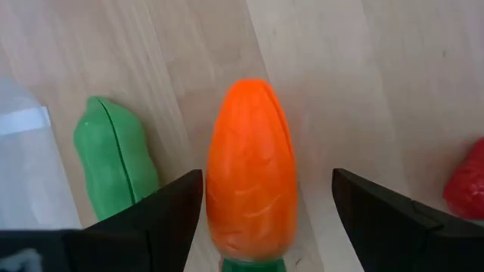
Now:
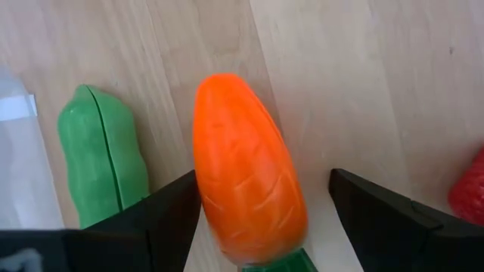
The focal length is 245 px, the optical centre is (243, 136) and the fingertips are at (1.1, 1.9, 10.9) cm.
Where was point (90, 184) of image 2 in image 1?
[106, 188]
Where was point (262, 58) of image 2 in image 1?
[262, 62]
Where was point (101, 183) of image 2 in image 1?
[117, 187]
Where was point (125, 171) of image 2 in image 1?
[137, 174]
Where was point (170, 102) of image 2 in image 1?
[176, 109]
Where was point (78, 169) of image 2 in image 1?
[95, 175]
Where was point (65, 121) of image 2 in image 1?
[81, 132]
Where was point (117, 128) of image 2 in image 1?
[128, 136]
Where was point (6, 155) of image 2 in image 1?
[23, 162]
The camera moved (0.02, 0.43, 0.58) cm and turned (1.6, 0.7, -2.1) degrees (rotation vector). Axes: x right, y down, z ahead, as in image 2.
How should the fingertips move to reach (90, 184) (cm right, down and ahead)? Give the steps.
In image 1: (106, 188)
Lens distortion: small
With the camera's turn undone = (106, 188) rotated by (-1.6, -0.7, 2.1) degrees = (99, 190)
Shift in x = 99 − 90 = 9 px, too small to triangulate
Estimated depth ≈ 9.5 cm
Right of the camera = (x − centre x) × depth ÷ focal length = (90 − 243) × 9.5 ÷ 245 = -5.9 cm
Down from the camera = (y − centre y) × depth ÷ focal length = (184 − 136) × 9.5 ÷ 245 = 1.9 cm
From the fingertips = (right, down, depth) − fingertips = (-5.9, 1.9, 9.5) − (1.1, 1.9, 10.9) = (-7.0, 0.0, -1.4) cm
Between the fingers? no
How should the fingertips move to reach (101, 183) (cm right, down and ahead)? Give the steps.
In image 1: (117, 187)
Lens distortion: small
With the camera's turn undone = (117, 187) rotated by (-1.6, -0.7, 2.1) degrees = (110, 190)
Shift in x = 110 − 101 = 9 px, too small to triangulate
Estimated depth ≈ 9.5 cm
Right of the camera = (x − centre x) × depth ÷ focal length = (101 − 243) × 9.5 ÷ 245 = -5.5 cm
Down from the camera = (y − centre y) × depth ÷ focal length = (183 − 136) × 9.5 ÷ 245 = 1.8 cm
From the fingertips = (right, down, depth) − fingertips = (-5.5, 1.8, 9.5) − (1.1, 1.9, 10.9) = (-6.6, -0.1, -1.4) cm
Between the fingers? no
